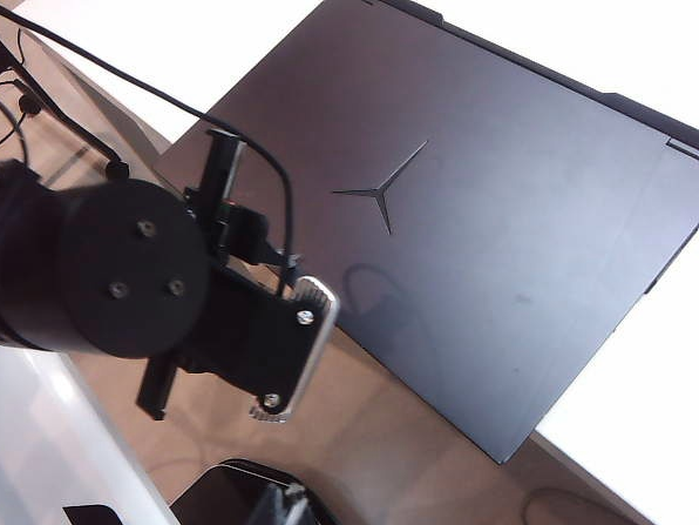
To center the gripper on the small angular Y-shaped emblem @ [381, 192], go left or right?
right
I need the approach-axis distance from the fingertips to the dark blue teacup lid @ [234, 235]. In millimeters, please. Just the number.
not visible
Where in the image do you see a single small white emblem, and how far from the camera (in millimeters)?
no single small white emblem in view
